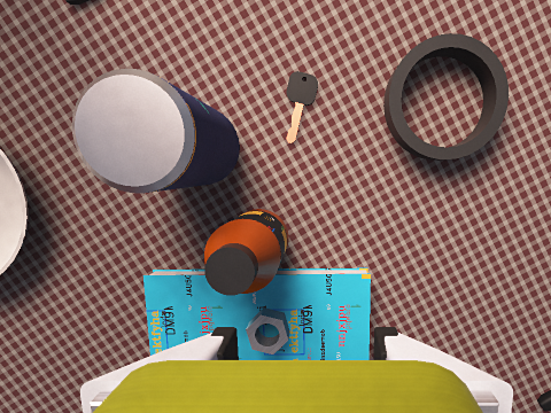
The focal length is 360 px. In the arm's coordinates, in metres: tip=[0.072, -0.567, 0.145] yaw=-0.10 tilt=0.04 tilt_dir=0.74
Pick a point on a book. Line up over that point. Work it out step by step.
Book: pixel (301, 294)
Where the gripper would land: (313, 247)
Error right in the picture ≈ -0.010 m
Error up in the picture ≈ -0.037 m
Picture right, in the arm's axes = (cos(yaw), sin(yaw)) = (cos(-0.10), sin(-0.10)) = (0.995, -0.100)
Picture up, in the arm's axes = (-sin(yaw), cos(yaw)) = (0.100, 0.995)
Move = error right × picture right + error up × picture up = -0.010 × (0.995, -0.100) + (-0.037) × (0.100, 0.995) = (-0.014, -0.036) m
New position = tip + move = (0.072, -0.567) + (-0.014, -0.036) = (0.058, -0.603) m
Length of the move = √((-0.014)² + (-0.036)²) = 0.039 m
Lined up to begin with (within 0.02 m)? 0.039 ≥ 0.02, so no
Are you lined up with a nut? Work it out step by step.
Nut: pixel (263, 340)
Where the gripper would land: (313, 247)
Error right in the picture ≈ -0.044 m
Error up in the picture ≈ -0.077 m
Picture right, in the arm's axes = (cos(yaw), sin(yaw)) = (cos(-0.10), sin(-0.10)) = (0.995, -0.100)
Picture up, in the arm's axes = (-sin(yaw), cos(yaw)) = (0.100, 0.995)
Move = error right × picture right + error up × picture up = -0.044 × (0.995, -0.100) + (-0.077) × (0.100, 0.995) = (-0.051, -0.072) m
New position = tip + move = (0.072, -0.567) + (-0.051, -0.072) = (0.021, -0.639) m
Length of the move = √((-0.051)² + (-0.072)²) = 0.088 m
Lined up (within 0.02 m)? 0.088 ≥ 0.02, so no
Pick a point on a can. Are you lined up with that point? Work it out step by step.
Can: pixel (150, 134)
Where the gripper would land: (313, 247)
Error right in the picture ≈ -0.083 m
Error up in the picture ≈ 0.089 m
Picture right, in the arm's axes = (cos(yaw), sin(yaw)) = (cos(-0.10), sin(-0.10)) = (0.995, -0.100)
Picture up, in the arm's axes = (-sin(yaw), cos(yaw)) = (0.100, 0.995)
Move = error right × picture right + error up × picture up = -0.083 × (0.995, -0.100) + 0.089 × (0.100, 0.995) = (-0.074, 0.097) m
New position = tip + move = (0.072, -0.567) + (-0.074, 0.097) = (-0.002, -0.470) m
Length of the move = √((-0.074)² + 0.097²) = 0.122 m
Lined up (within 0.02 m)? 0.122 ≥ 0.02, so no
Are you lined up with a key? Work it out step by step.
Key: pixel (300, 98)
Where the gripper would land: (313, 247)
Error right in the picture ≈ -0.009 m
Error up in the picture ≈ 0.130 m
Picture right, in the arm's axes = (cos(yaw), sin(yaw)) = (cos(-0.10), sin(-0.10)) = (0.995, -0.100)
Picture up, in the arm's axes = (-sin(yaw), cos(yaw)) = (0.100, 0.995)
Move = error right × picture right + error up × picture up = -0.009 × (0.995, -0.100) + 0.130 × (0.100, 0.995) = (0.004, 0.130) m
New position = tip + move = (0.072, -0.567) + (0.004, 0.130) = (0.076, -0.437) m
Length of the move = √(0.004² + 0.130²) = 0.130 m
Lined up (within 0.02 m)? 0.130 ≥ 0.02, so no
